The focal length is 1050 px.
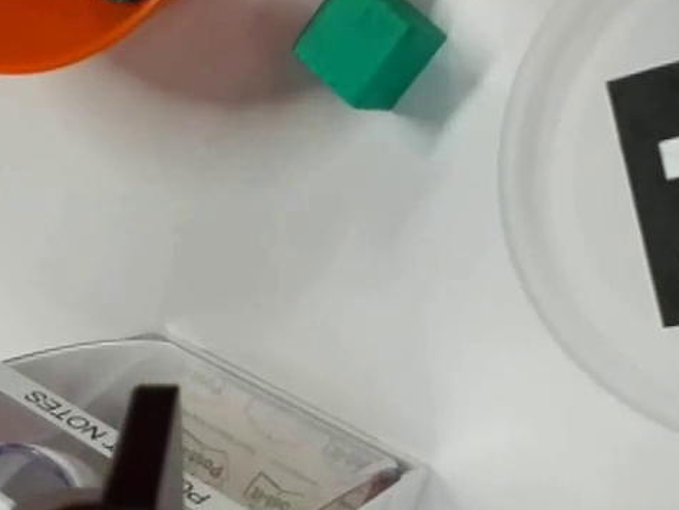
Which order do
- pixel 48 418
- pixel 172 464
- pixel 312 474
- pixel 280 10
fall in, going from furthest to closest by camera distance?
pixel 280 10, pixel 312 474, pixel 48 418, pixel 172 464

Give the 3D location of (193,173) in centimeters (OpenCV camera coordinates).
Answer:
(-5.3, -3.0, 37.9)

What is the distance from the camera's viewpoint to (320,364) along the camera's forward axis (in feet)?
1.194

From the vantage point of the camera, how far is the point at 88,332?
16.12 inches

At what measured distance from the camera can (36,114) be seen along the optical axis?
1.348 feet

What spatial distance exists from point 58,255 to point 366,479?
162mm

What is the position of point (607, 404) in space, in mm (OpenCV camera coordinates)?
(80, 45, 321)

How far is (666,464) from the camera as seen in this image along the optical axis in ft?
1.033

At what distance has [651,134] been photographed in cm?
24.0

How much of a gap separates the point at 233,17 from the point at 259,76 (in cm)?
2.3

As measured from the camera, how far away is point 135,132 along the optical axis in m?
0.390

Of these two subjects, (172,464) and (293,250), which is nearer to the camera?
(172,464)

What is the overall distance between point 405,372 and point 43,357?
0.387ft

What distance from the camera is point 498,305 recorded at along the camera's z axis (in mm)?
333

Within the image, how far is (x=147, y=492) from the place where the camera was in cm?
12.4

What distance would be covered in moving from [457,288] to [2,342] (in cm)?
20.3

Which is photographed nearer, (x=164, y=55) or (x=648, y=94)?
(x=648, y=94)
